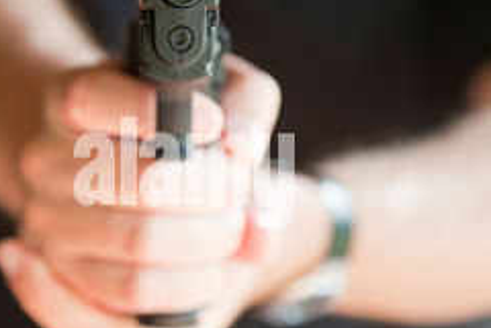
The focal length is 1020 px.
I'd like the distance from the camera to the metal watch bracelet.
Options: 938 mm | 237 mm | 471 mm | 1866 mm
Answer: 471 mm
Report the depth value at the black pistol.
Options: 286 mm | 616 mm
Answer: 286 mm
